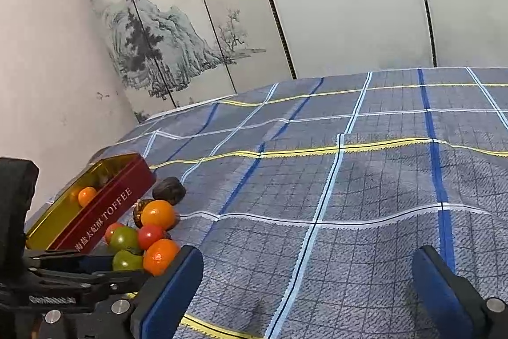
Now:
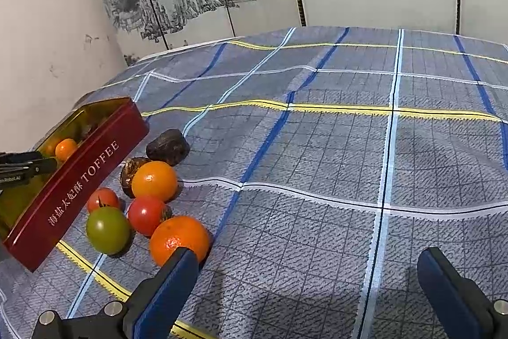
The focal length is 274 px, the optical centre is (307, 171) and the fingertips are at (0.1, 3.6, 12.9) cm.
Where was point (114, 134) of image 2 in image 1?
[127, 182]
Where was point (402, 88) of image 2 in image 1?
[356, 127]
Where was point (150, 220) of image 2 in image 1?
[152, 241]
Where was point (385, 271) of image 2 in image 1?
[308, 266]
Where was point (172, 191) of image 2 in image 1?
[171, 222]
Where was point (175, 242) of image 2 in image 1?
[158, 256]
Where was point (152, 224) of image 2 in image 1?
[154, 244]
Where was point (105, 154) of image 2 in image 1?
[121, 198]
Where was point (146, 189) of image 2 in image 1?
[151, 219]
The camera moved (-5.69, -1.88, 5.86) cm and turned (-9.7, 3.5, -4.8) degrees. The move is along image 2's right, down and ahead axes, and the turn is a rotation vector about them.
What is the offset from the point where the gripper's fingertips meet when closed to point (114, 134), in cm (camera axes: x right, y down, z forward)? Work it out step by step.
Same point in image 1: (127, 182)
Lens distortion: too large to triangulate
Depth by eye ≈ 24.9 cm
Right of the camera ≈ -21.6 cm
Down from the camera ≈ -4.2 cm
Offset = (right, down, depth) − fingertips = (-21.6, -4.2, 24.9) − (0.1, 3.6, 12.9) = (-21.7, -7.8, 12.0) cm
Would closing now pinch that exact spot? no
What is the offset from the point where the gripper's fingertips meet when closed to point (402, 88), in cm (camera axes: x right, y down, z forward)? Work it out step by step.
Same point in image 1: (356, 127)
Lens distortion: too large to triangulate
Depth by eye ≈ 27.5 cm
Right of the camera ≈ 10.3 cm
Down from the camera ≈ -9.0 cm
Offset = (right, down, depth) − fingertips = (10.3, -9.0, 27.5) − (0.1, 3.6, 12.9) = (10.2, -12.6, 14.6) cm
Would closing now pinch that exact spot? no
